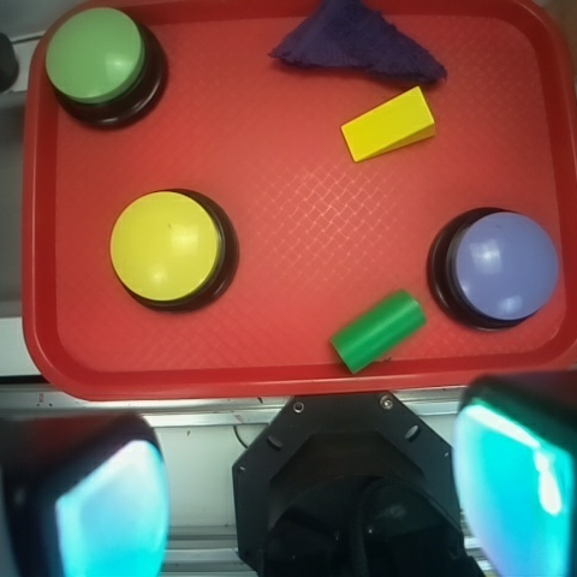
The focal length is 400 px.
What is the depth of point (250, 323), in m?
0.276
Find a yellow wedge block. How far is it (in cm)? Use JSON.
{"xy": [391, 124], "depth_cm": 26.9}
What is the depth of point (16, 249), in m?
0.288
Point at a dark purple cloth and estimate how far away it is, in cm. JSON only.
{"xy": [357, 40], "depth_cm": 27.2}
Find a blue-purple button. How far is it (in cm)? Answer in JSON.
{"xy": [503, 266], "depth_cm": 24.4}
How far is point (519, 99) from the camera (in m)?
0.287
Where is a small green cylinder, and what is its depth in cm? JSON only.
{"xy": [379, 331], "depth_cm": 25.4}
